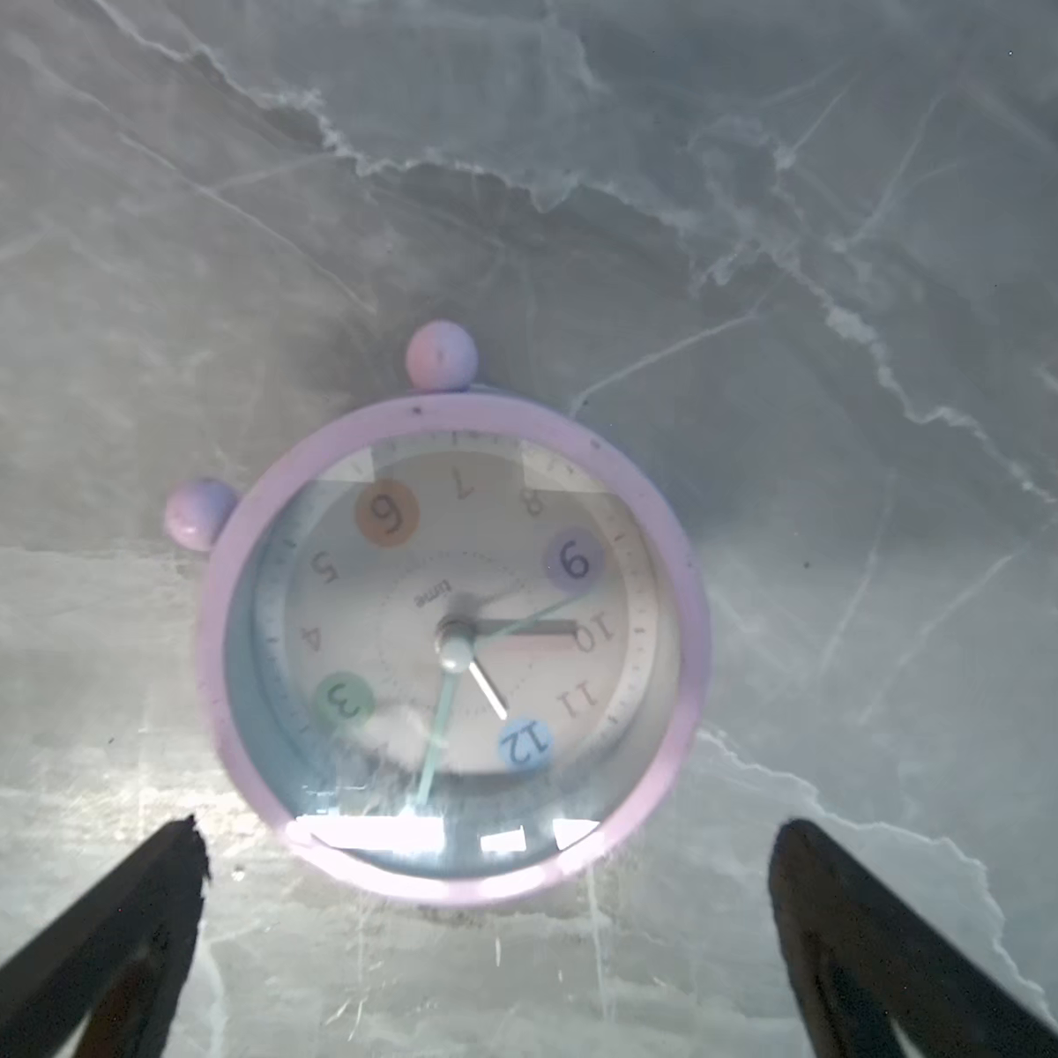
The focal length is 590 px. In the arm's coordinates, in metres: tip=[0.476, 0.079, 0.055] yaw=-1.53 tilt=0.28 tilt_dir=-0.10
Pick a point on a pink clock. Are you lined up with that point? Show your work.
Pink clock: at (455, 644)
Spot straight below the gripper: (488, 789)
Error right in the image ≈ -0.006 m
Error up in the image ≈ 0.027 m
Image right, in the arm's axes = (cos(yaw), sin(yaw)) = (cos(-1.53), sin(-1.53)) = (0.041, -0.999)
Image up, in the arm's axes = (-sin(yaw), cos(yaw)) = (0.999, 0.041)
Move = error right * image right + error up * image up = -0.006 * (0.041, -0.999) + 0.027 * (0.999, 0.041) = (0.027, 0.007) m
Target = tip + move = (0.476, 0.079) + (0.027, 0.007) = (0.503, 0.086) m
Distance to move = sqrt(0.027^2 + 0.007^2) = 0.028 m
Lined up (within 0.02 m)? 0.028 >= 0.02, so no
